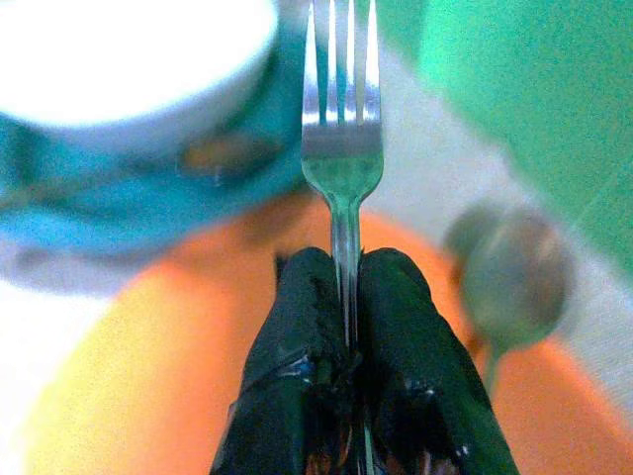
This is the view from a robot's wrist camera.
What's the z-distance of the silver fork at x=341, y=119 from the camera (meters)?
0.120
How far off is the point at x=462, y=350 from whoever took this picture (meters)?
0.067
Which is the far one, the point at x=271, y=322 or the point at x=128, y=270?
point at x=128, y=270
